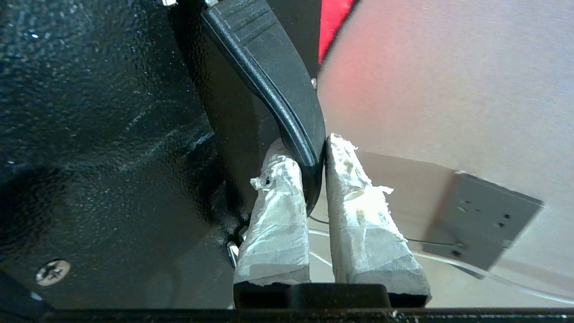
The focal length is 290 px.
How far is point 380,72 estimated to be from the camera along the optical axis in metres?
0.352

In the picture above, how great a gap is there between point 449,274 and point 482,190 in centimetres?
18.3

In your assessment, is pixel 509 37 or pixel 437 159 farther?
pixel 437 159

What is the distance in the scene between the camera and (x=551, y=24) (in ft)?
0.785

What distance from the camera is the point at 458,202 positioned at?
15.07 inches

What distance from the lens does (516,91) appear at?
0.278 metres

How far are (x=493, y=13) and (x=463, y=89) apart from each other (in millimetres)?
75

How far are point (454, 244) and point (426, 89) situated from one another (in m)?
0.244

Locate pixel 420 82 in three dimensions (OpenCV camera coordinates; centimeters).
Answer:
(15.1, -9.1, 33.0)

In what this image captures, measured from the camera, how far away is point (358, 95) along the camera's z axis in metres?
0.389

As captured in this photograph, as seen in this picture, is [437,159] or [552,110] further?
[437,159]

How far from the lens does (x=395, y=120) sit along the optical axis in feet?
1.231

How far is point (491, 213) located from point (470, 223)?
0.110 feet

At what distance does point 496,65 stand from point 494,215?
0.191 metres

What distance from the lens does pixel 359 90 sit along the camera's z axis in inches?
15.06

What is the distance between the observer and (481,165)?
1.111 ft

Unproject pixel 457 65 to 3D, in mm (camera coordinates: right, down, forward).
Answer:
(176, -101, 297)

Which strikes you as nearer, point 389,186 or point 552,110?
point 552,110

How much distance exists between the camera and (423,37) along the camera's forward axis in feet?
0.989

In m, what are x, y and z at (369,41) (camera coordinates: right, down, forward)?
(0.096, -0.142, 0.338)

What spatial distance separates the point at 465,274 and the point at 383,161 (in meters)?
0.224
